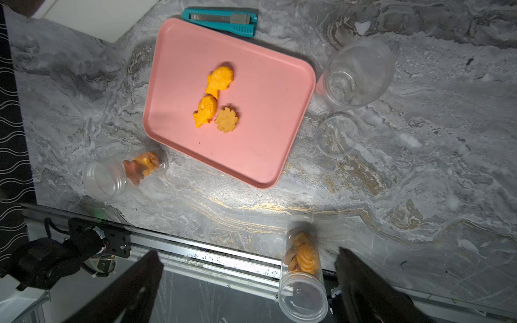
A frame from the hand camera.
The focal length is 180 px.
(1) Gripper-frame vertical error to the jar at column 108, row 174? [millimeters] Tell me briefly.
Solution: Move the gripper 63 millimeters down.
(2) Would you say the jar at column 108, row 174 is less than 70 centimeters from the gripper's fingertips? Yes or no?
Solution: Yes.
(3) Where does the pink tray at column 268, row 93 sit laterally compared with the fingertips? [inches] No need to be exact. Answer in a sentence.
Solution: In the left-right direction, the pink tray at column 268, row 93 is displaced from the claw by 1 inch to the right.
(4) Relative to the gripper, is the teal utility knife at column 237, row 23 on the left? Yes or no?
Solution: Yes.
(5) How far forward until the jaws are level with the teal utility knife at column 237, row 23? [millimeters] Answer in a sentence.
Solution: The forward distance from the fingertips along the gripper's axis to the teal utility knife at column 237, row 23 is 303 millimeters.
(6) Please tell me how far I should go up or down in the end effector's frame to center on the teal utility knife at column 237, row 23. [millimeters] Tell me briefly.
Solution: Shift 142 millimeters up.
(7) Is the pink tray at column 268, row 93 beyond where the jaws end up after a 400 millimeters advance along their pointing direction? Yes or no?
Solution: No.
